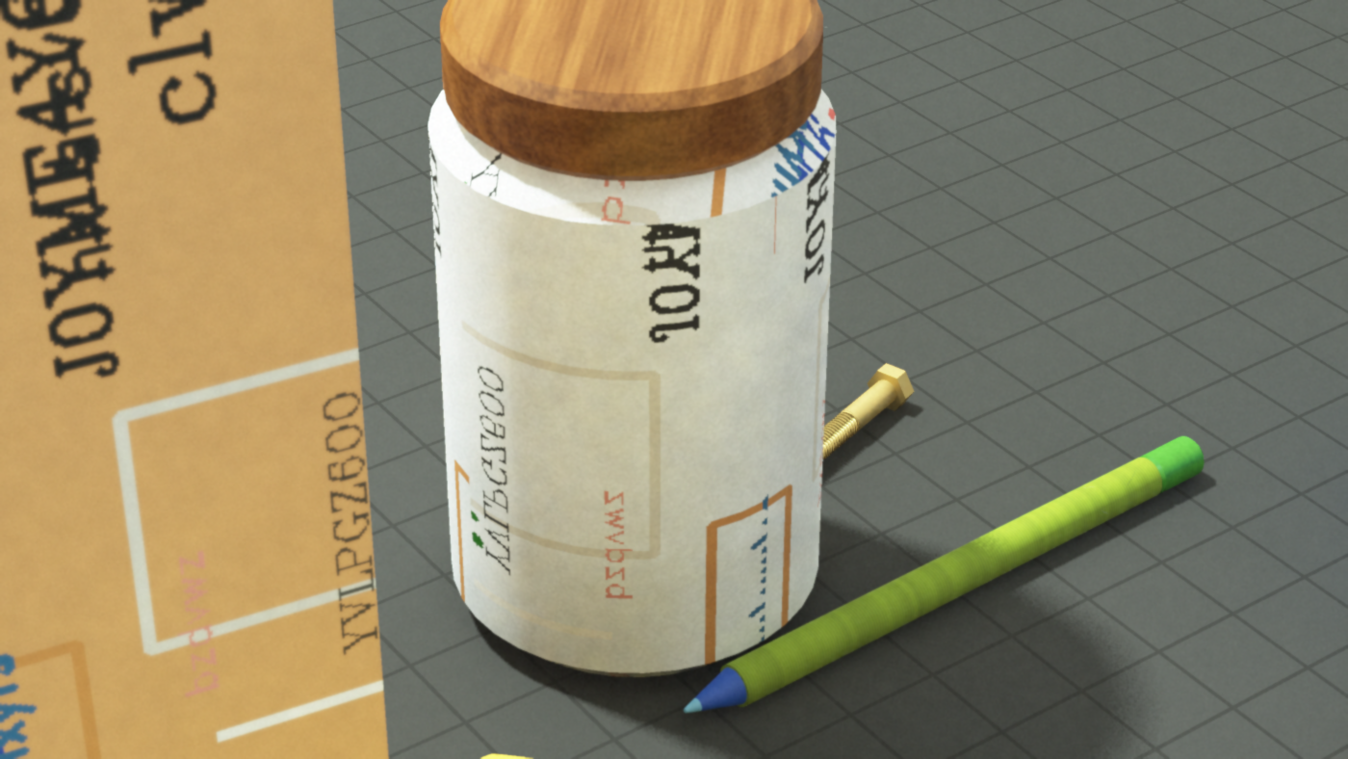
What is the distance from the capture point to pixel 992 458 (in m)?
0.528

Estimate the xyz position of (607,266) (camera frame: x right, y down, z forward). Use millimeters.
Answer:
(-10, -17, 421)

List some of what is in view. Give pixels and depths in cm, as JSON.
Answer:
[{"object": "jar", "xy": [633, 321], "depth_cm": 42.6}, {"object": "bolt", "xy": [868, 405], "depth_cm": 53.2}]

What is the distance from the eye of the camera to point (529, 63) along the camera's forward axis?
1.368ft

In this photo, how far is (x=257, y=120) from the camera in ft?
0.949

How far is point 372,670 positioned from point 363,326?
0.236m

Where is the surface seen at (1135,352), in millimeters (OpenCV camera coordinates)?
(94, -6, 559)

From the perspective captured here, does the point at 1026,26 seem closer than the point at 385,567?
No

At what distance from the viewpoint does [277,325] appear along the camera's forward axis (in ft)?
0.996

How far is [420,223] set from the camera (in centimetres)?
59.9

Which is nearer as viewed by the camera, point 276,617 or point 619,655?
point 276,617

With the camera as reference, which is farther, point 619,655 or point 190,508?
point 619,655

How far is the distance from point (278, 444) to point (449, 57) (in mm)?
127

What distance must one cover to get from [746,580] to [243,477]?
164 mm

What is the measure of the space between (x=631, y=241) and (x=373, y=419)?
134 mm

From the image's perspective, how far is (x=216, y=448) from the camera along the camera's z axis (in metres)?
0.308

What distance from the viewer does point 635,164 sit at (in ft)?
1.357

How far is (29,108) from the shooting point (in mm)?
276
